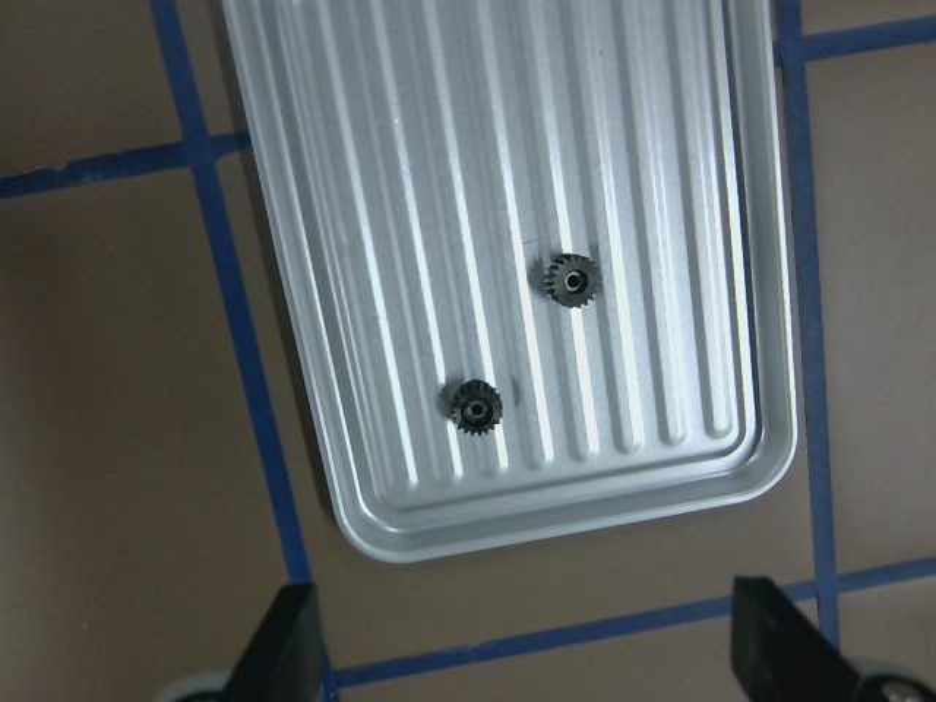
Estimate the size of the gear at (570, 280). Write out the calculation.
Physical span ≈ 2.3 cm
Endpoints: (544, 280), (600, 280)
Span in the image = 600 − 544 = 56 px
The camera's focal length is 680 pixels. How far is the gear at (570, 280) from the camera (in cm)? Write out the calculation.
Depth = focal length × physical span / span in the image = 680 × 2.3 / 56 = 27.9 cm
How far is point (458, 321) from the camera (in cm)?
28.5
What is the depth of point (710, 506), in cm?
29.9
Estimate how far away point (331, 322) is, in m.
0.282
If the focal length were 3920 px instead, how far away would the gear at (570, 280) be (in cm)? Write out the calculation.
Depth = focal length × physical span / span in the image = 3920 × 2.3 / 56 = 161.0 cm
